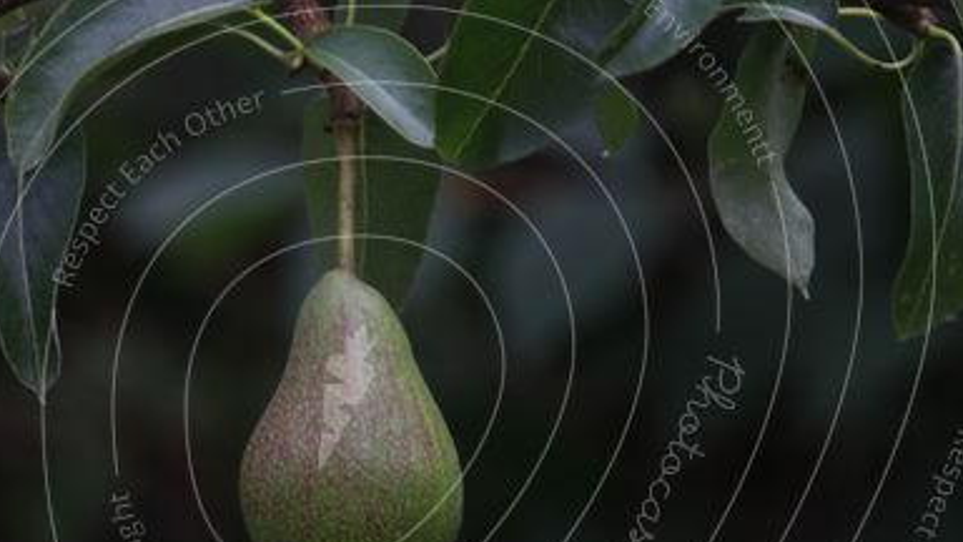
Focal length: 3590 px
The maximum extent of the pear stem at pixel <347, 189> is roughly 37 mm.
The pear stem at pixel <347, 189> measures 5 mm across.
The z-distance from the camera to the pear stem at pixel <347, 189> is 841 mm.
